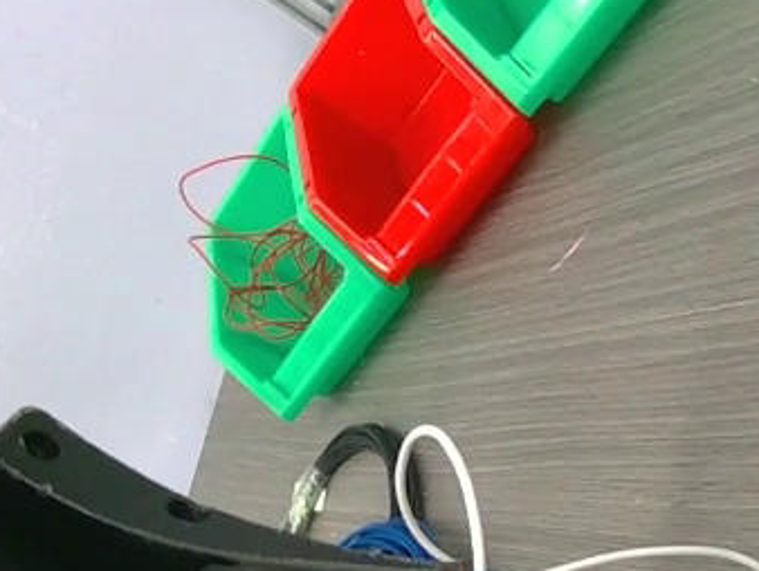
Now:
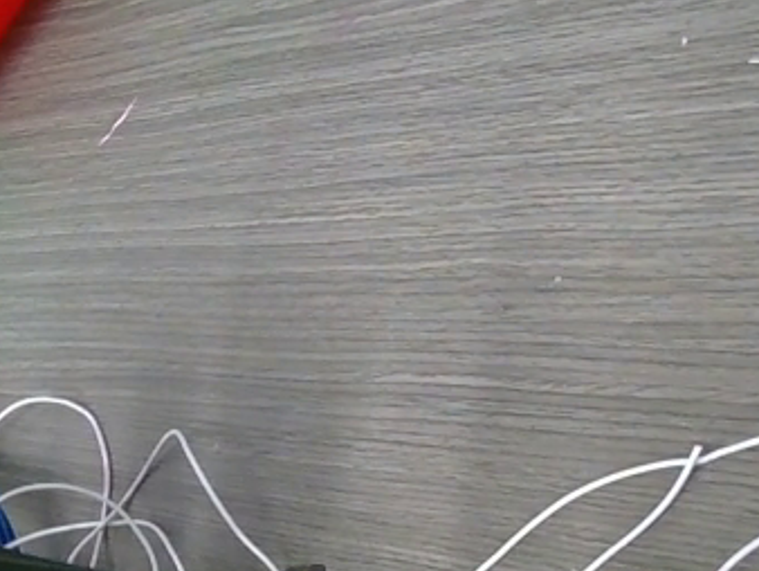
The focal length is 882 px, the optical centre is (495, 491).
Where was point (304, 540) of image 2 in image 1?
out of view
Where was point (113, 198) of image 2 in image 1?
[559, 310]
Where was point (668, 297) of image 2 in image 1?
out of view
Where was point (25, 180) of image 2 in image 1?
[485, 307]
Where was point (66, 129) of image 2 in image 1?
[524, 264]
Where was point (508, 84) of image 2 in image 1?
out of view
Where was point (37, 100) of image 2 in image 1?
[502, 246]
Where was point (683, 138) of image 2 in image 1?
out of view
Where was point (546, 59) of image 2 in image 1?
out of view
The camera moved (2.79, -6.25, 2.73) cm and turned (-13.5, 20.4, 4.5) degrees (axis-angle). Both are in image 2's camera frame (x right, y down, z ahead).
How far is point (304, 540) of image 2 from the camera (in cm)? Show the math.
In image 1: out of view, so can't triangulate
Depth by eye ≈ 29.0 cm
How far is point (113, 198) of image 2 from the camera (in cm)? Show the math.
In image 1: (559, 310)
Lens distortion: small
Corrected for the turn = (559, 310) rotated by (13.5, -20.4, -4.5) degrees = (203, 70)
Shift in y = 70 - 198 = -128 px
Pixels from centre = 70 - 491 = -421 px
Depth = (focal length × move down - pixels from centre × move ahead) / shift = (882 × (-6.25) - (-421) × 2.73) / (-128) = (-5512.5 - (-1149.33)) / (-128) = -4363.17 / (-128) = 34.1 cm
